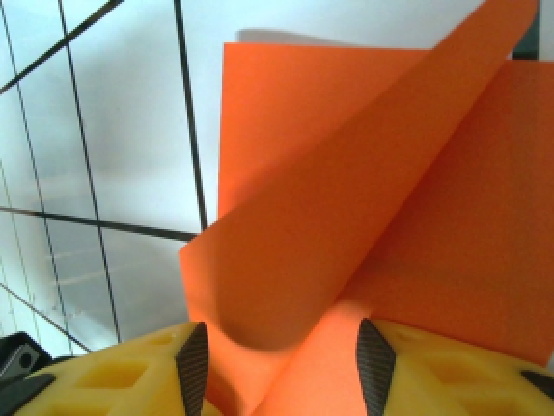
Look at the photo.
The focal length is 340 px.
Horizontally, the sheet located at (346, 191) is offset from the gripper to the right.
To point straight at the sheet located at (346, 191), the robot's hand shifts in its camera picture up.
